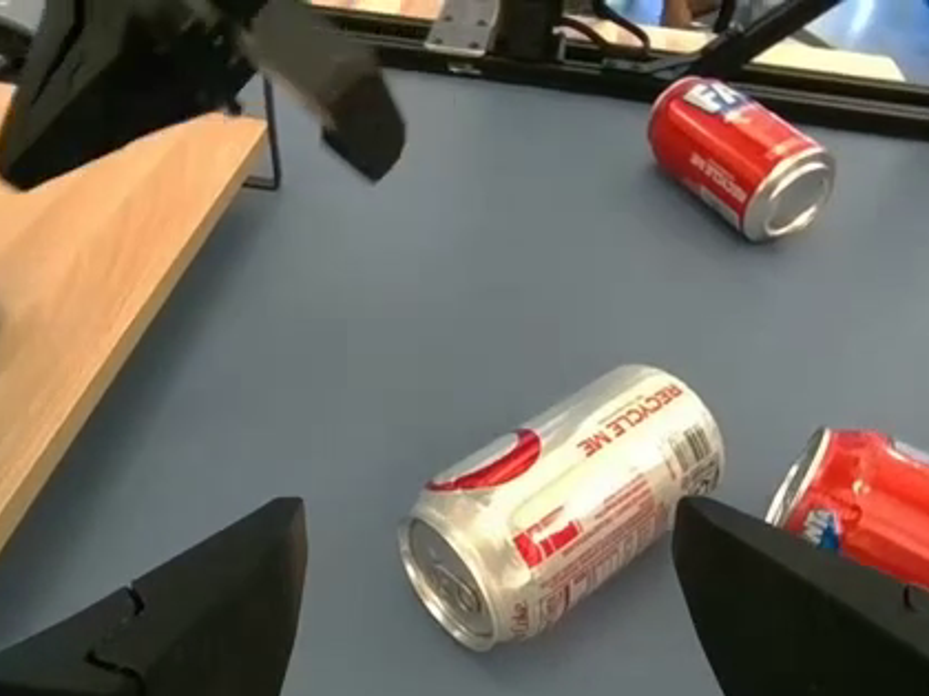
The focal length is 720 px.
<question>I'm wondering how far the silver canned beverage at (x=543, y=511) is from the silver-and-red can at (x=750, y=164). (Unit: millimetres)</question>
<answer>About 311mm</answer>
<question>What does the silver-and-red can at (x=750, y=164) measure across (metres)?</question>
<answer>About 0.066m</answer>
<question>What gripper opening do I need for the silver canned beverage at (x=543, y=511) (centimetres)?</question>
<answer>About 6.1cm</answer>
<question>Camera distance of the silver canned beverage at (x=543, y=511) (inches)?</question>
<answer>About 9.2in</answer>
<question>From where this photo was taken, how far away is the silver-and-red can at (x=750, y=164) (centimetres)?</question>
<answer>About 43.1cm</answer>
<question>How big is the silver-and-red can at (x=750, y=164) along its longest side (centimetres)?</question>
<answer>About 12.9cm</answer>
